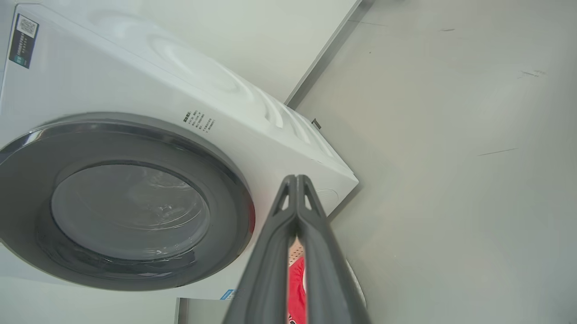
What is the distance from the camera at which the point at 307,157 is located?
1.149ft
